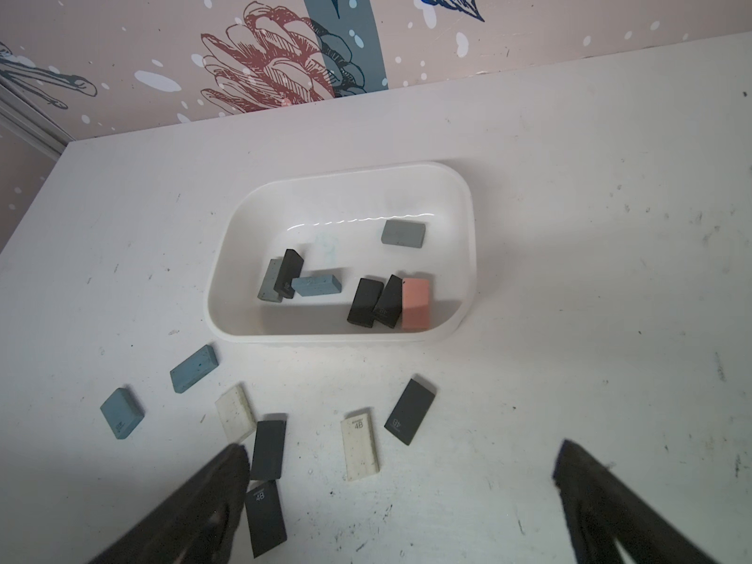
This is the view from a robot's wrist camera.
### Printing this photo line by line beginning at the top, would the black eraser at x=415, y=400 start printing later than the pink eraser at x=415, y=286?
yes

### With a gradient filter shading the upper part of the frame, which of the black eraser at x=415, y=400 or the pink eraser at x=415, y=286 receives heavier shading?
the pink eraser

